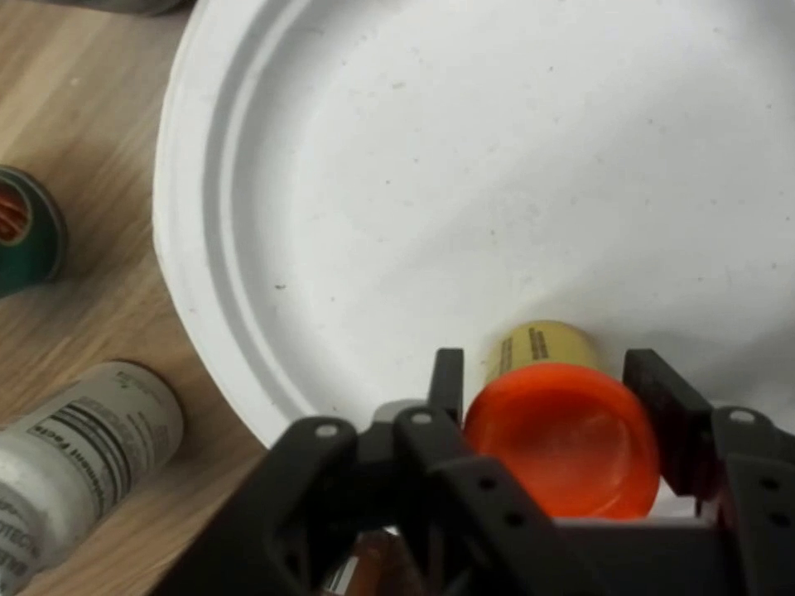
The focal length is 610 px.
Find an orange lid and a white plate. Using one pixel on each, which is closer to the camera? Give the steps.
Orange lid: pixel (556, 419), depth ~ 14.6 cm
White plate: pixel (659, 172), depth ~ 17.2 cm
Depths: 14.6 < 17.2
Answer: orange lid
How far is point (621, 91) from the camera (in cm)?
16.6
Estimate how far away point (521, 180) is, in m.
0.179
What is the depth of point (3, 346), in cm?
24.2
